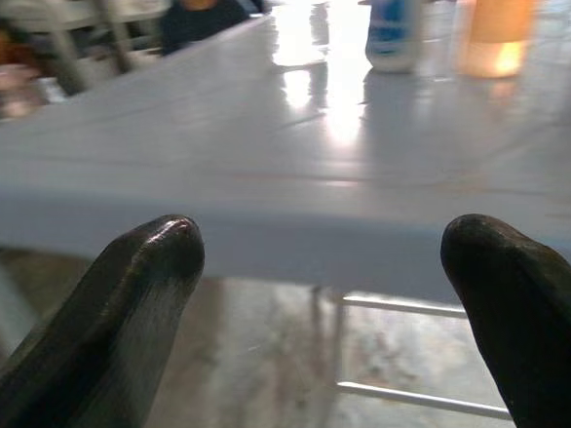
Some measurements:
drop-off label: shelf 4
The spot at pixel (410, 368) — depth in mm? Looks like 896mm.
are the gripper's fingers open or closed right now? the gripper's fingers are open, with a wide gap between them.
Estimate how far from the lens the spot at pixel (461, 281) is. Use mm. The camera is 95mm from the spot at pixel (461, 281).
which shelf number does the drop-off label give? shelf 4
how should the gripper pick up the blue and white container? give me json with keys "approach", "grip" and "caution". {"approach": "come in level from the side, above the tabletop", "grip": "close the fingers gently around the sides", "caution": "don't bump the orange object next to it"}
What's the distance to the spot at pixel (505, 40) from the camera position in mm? I'd estimate 301mm.
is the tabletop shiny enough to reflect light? yes, there are bright reflections on the tabletop.
